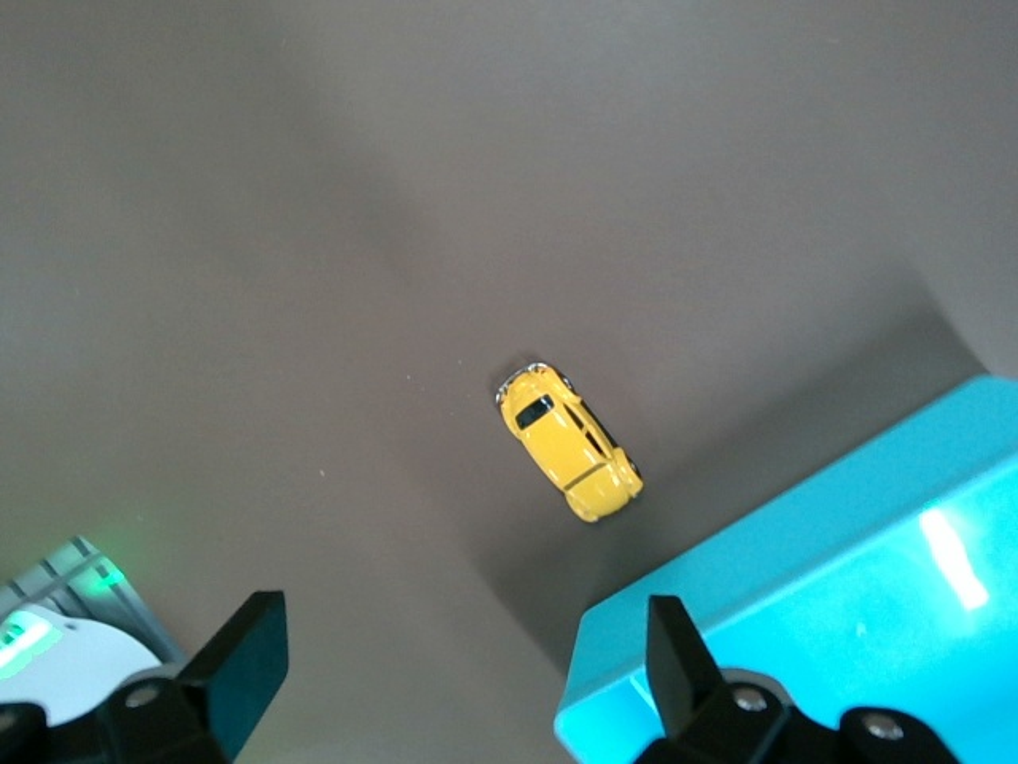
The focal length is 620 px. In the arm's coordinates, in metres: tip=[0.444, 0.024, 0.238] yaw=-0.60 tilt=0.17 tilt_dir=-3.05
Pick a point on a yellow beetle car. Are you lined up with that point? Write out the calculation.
Yellow beetle car: at (546, 413)
Where the gripper would land: (537, 407)
Error right in the picture ≈ 0.006 m
Error up in the picture ≈ -0.003 m
Picture right, in the arm's axes = (cos(yaw), sin(yaw)) = (cos(-0.60), sin(-0.60)) = (0.825, -0.565)
Picture up, in the arm's axes = (-sin(yaw), cos(yaw)) = (0.565, 0.825)
Move = error right * picture right + error up * picture up = 0.006 * (0.825, -0.565) + (-0.003) * (0.565, 0.825) = (0.003, -0.006) m
Goal = tip + move = (0.444, 0.024) + (0.003, -0.006) = (0.447, 0.018) m
Length of the move = sqrt(0.003^2 + (-0.006)^2) = 0.007 m
Lined up (within 0.02 m)? 0.007 < 0.02, so yes
